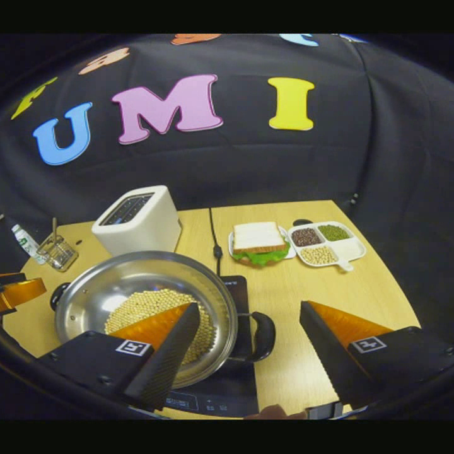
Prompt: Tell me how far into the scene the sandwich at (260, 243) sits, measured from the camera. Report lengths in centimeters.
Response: 33 cm

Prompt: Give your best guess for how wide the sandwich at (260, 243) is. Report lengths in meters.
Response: 0.10 m

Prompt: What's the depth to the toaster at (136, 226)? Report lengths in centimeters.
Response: 27 cm

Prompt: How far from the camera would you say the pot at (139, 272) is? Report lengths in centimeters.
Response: 25 cm

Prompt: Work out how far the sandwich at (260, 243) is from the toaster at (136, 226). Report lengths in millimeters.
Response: 215 mm

